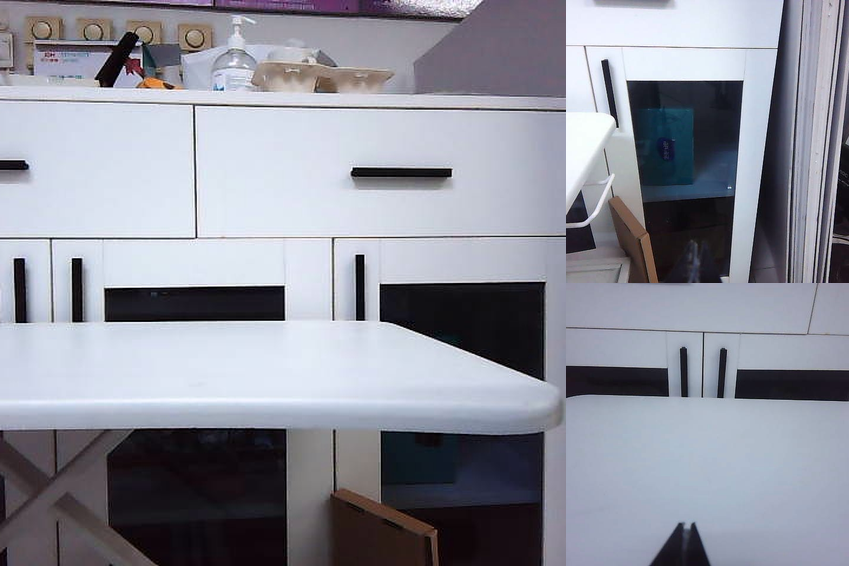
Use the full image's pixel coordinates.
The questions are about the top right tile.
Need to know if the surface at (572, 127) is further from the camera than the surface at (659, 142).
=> No.
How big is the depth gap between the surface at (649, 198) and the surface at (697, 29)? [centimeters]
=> Approximately 21.6 centimeters.
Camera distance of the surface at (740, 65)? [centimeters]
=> Approximately 59.2 centimeters.
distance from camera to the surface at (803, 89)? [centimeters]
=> Approximately 52.1 centimeters.
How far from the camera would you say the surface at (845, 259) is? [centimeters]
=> Approximately 107.9 centimeters.
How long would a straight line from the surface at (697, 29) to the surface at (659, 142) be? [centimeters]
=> Approximately 28.2 centimeters.
